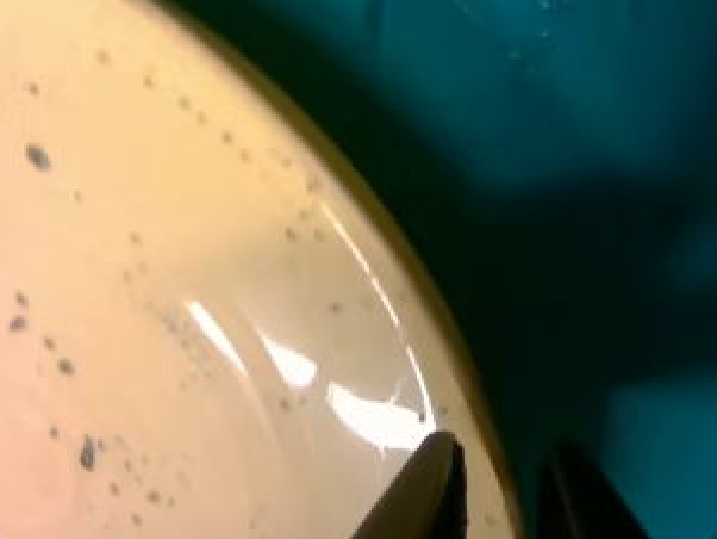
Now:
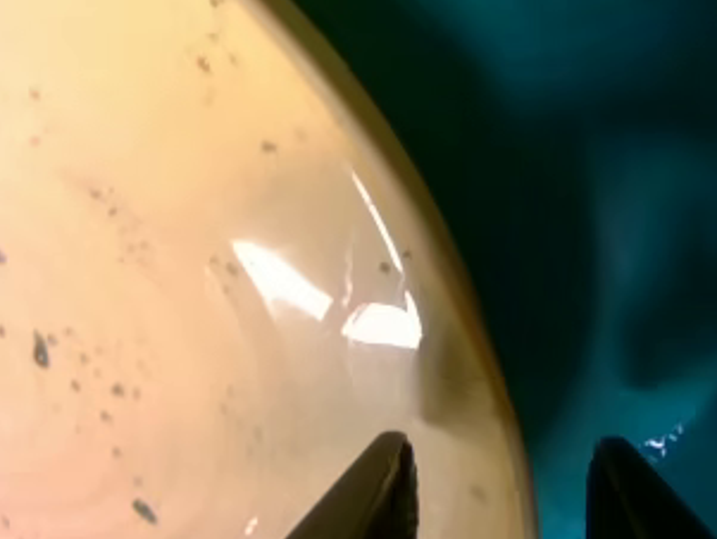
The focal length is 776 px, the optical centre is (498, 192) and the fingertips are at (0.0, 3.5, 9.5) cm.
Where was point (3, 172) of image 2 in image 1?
[91, 298]
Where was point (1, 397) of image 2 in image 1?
[38, 491]
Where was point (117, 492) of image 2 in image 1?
out of view
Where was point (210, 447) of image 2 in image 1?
out of view
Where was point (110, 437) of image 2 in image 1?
out of view
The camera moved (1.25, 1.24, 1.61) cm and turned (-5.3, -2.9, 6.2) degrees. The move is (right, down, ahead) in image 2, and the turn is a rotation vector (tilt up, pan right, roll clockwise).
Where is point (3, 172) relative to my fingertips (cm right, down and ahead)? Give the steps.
In image 1: (91, 298)
Lens distortion: small
With the camera's turn undone = (91, 298) rotated by (5.3, 2.9, -6.2) degrees = (153, 264)
Disparity in x = 153 - 3 = 150 px
Pixels from centre = 153 - 498 = -345 px
Depth = (focal length × move right - pixels from centre × move ahead) / disparity = (776 × 1.25 - (-345) × 1.61) / 150 = (970 - (-555.45)) / 150 = 1525.45 / 150 = 10.2 cm
Right of the camera = (x - centre x) × depth / focal length = (3 - 498) × 10.2 / 776 = -6.5 cm
Down from the camera = (y - centre y) × depth / focal length = (172 - 192) × 10.2 / 776 = -0.3 cm
Offset = (right, down, depth) - fingertips = (-6.5, -0.3, 10.2) - (0.0, 3.5, 9.5) = (-6.5, -3.8, 0.7) cm
Between the fingers? no
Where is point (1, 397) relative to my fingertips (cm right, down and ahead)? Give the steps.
In image 1: (38, 491)
Lens distortion: small
With the camera's turn undone = (38, 491) rotated by (5.3, 2.9, -6.2) degrees = (132, 447)
Disparity in x = 132 - 1 = 131 px
Pixels from centre = 132 - 498 = -366 px
Depth = (focal length × move right - pixels from centre × move ahead) / disparity = (776 × 1.25 - (-366) × 1.61) / 131 = (970 - (-589.26)) / 131 = 1559.26 / 131 = 11.9 cm
Right of the camera = (x - centre x) × depth / focal length = (1 - 498) × 11.9 / 776 = -7.6 cm
Down from the camera = (y - centre y) × depth / focal length = (397 - 192) × 11.9 / 776 = 3.1 cm
Offset = (right, down, depth) - fingertips = (-7.6, 3.1, 11.9) - (0.0, 3.5, 9.5) = (-7.6, -0.4, 2.4) cm
Between the fingers? no
